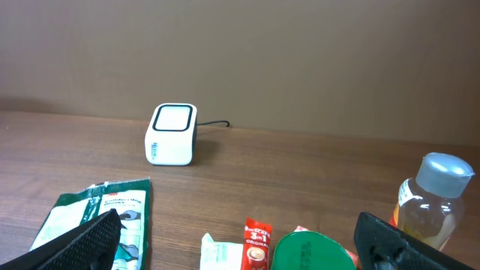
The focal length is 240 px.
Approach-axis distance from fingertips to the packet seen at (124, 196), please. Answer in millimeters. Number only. 214
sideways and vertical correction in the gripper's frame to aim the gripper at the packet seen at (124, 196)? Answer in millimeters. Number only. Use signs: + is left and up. 169, -160
